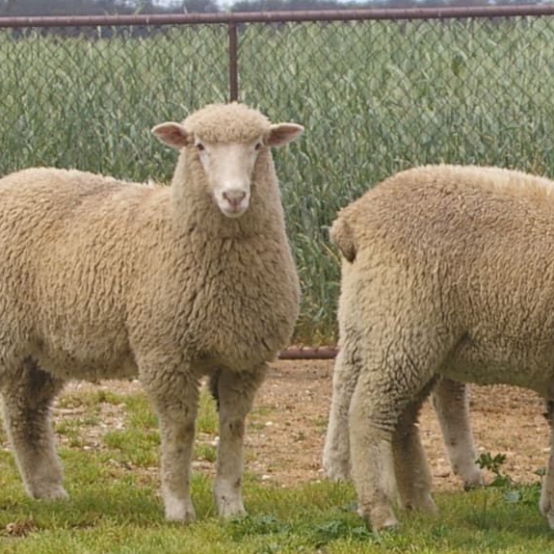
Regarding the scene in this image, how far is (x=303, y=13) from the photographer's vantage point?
11092 mm

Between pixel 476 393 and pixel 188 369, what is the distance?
4168mm

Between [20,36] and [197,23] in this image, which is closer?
[197,23]

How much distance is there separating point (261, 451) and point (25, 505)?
6.16 feet

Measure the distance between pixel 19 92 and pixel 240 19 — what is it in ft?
10.1

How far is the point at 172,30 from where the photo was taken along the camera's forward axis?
13630 millimetres

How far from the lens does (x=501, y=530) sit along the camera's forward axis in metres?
7.38

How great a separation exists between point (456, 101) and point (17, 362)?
20.0ft

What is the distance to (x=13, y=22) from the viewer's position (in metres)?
11.3

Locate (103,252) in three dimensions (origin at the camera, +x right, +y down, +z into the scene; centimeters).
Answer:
(-79, -11, 761)

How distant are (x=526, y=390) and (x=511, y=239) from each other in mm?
4427

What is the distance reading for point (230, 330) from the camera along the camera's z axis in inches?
290

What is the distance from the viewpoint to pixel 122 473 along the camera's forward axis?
29.1 ft

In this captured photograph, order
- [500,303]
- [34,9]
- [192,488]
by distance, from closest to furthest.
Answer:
[500,303] → [192,488] → [34,9]

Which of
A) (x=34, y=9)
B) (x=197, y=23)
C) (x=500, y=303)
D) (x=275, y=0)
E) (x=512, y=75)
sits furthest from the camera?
(x=34, y=9)

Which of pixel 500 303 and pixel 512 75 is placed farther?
pixel 512 75

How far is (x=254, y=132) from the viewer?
7242 millimetres

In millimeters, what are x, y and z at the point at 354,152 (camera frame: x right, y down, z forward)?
(585, -944, 12657)

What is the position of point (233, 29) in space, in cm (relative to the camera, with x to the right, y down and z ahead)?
(-29, -167, 1126)

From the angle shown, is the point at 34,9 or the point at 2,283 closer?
the point at 2,283

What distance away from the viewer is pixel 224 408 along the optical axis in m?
7.64

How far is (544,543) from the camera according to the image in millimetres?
7045

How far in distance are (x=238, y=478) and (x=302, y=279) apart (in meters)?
4.73
